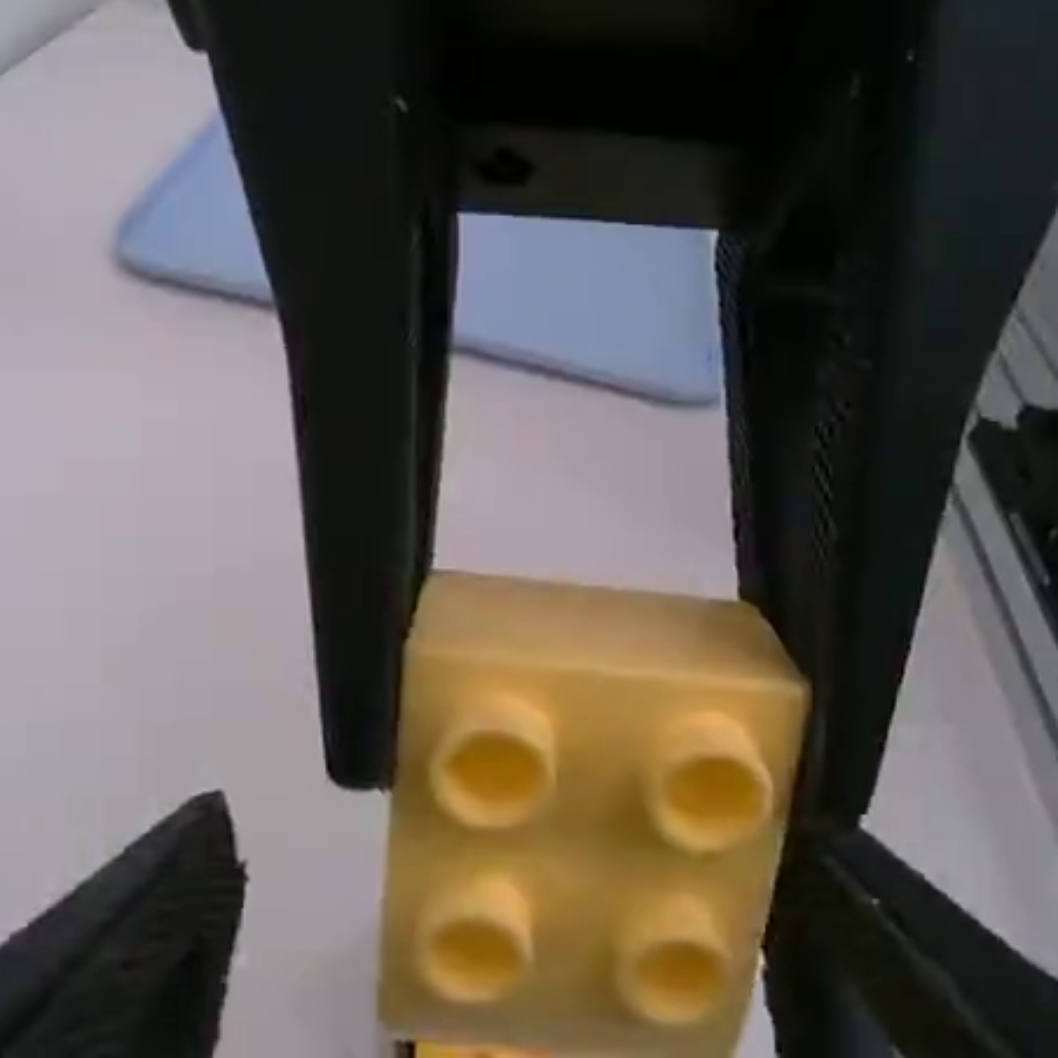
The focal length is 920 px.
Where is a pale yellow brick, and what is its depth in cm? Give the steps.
Pixel: (598, 850)
Edge pixels: (391, 810), (780, 846)
Size in pixels = √((780 - 391)² + (846 - 810)²) = 391 px
True size ≈ 3.1 cm
Distance = focal length · true size / size in pixels = 920 · 3.1 / 391 = 7.3 cm
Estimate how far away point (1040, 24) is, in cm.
6.3
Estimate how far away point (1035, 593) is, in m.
0.474
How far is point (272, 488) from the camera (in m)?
0.439
